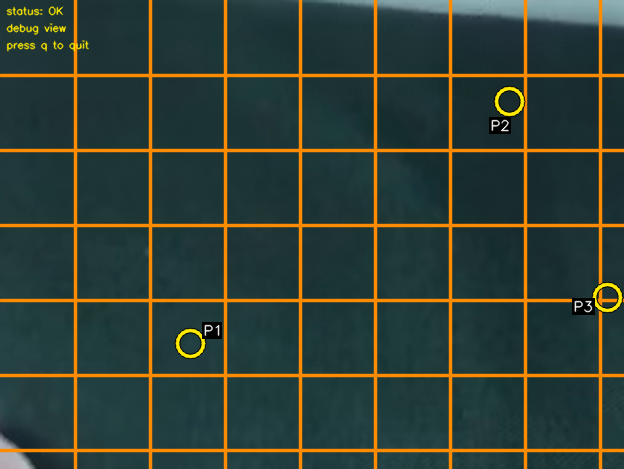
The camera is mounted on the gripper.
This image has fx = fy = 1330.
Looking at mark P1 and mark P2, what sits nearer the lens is mark P1.
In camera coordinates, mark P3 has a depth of 0.536 metres.
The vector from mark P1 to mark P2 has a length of 0.214 metres.
